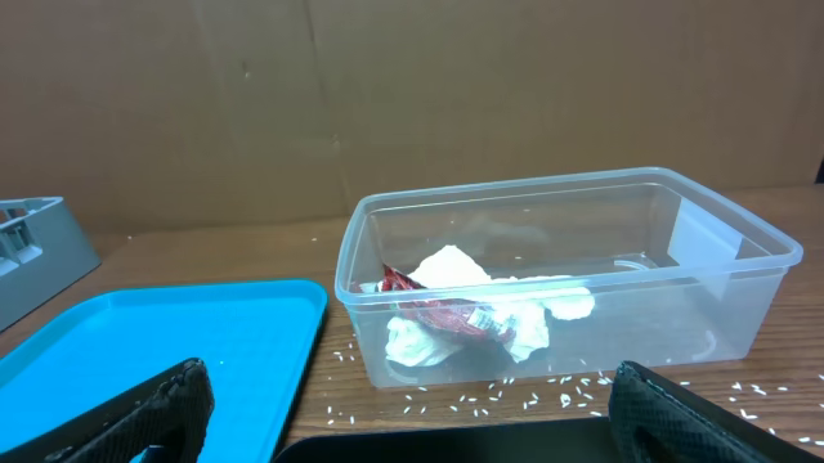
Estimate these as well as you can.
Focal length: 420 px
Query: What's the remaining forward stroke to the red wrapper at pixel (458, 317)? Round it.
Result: 17 centimeters forward.
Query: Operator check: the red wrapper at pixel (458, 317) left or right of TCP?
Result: Easy: right.
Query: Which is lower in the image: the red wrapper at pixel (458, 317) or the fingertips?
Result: In the image, the fingertips appear lower than the red wrapper at pixel (458, 317).
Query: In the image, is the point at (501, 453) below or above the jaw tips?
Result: The point at (501, 453) appears below the jaw tips in the image.
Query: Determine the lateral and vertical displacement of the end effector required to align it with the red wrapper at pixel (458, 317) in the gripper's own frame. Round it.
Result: Move 3 centimeters right and 10 centimeters down.
